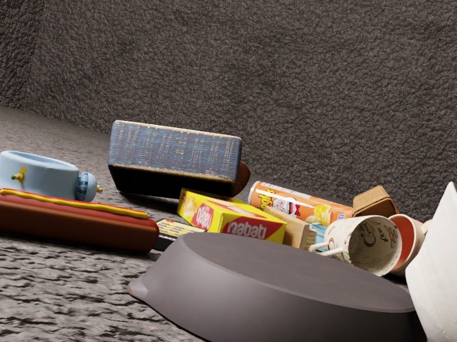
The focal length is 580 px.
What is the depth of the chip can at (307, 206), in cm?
115.5
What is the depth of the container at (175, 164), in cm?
89.4
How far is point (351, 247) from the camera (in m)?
0.753
